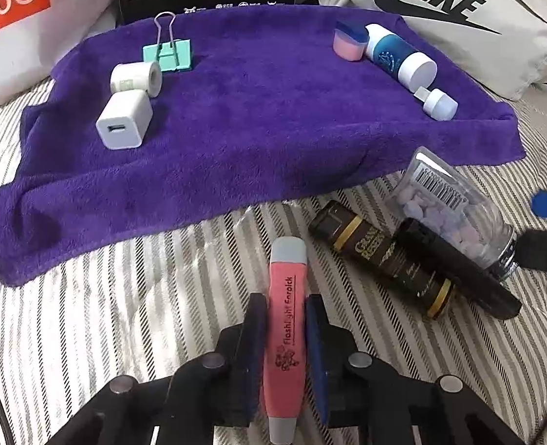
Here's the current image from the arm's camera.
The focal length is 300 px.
i need the depth for point (338, 261) 13.9 cm
i need the depth for point (316, 101) 19.9 cm
i need the depth for point (59, 120) 15.1 cm
